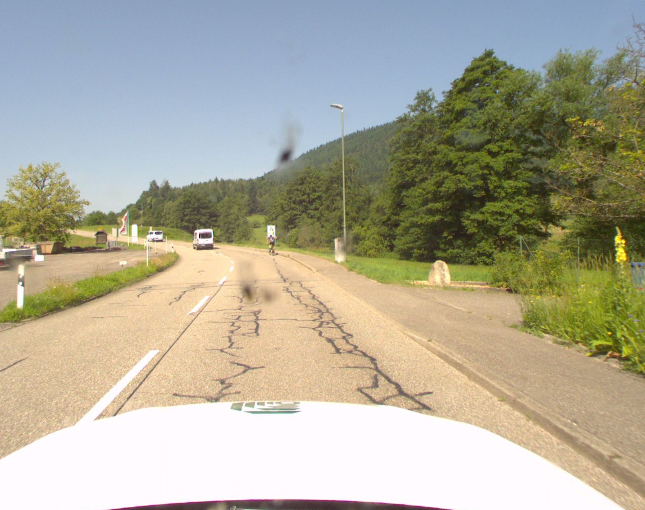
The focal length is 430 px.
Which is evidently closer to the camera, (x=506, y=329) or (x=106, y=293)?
(x=506, y=329)

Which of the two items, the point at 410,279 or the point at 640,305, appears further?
the point at 410,279

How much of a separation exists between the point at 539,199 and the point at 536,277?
3919cm

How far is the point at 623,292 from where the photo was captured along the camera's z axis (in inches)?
217

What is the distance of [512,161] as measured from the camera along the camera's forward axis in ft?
142

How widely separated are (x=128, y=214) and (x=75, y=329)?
2269 inches

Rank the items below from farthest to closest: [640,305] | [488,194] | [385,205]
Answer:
[385,205] > [488,194] > [640,305]

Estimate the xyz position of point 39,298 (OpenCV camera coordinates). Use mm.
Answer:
(-7117, 1090, 9833)

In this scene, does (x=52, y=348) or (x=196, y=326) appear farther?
(x=196, y=326)

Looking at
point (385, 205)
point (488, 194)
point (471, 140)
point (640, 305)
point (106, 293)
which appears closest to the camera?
point (640, 305)

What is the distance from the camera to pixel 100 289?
12943 millimetres

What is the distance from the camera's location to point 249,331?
7029mm

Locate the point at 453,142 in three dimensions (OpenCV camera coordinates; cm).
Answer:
(1290, -1131, 4541)

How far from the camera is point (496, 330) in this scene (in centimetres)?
677

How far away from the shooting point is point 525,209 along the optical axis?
137ft

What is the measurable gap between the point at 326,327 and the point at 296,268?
1323 centimetres

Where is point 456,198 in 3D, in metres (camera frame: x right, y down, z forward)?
(12.36, -5.35, 43.07)

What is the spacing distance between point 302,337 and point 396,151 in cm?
5458

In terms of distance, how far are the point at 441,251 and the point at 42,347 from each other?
42856 mm

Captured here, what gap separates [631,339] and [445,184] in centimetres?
3825

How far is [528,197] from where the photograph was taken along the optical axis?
43089mm

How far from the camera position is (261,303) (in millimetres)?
9892

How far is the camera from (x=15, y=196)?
42613 mm
